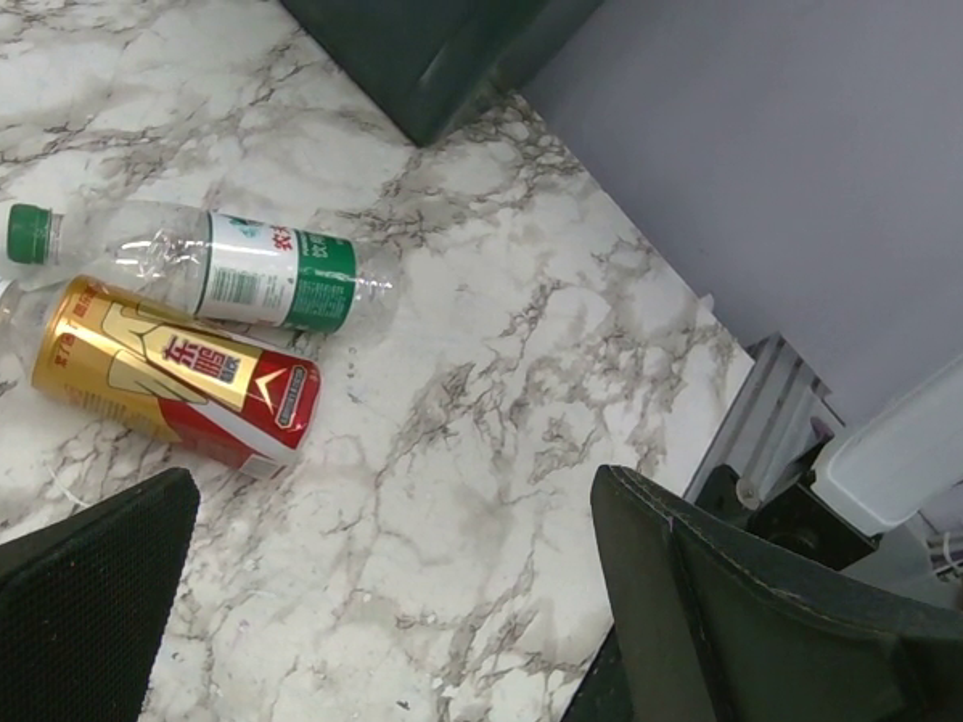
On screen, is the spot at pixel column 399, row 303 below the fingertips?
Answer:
no
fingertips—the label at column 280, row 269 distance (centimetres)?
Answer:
29.3
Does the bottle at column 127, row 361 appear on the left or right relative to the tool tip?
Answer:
left
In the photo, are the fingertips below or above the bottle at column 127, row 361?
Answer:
below
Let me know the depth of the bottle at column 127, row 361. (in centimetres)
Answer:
34.8
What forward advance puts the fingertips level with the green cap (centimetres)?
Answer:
23.0
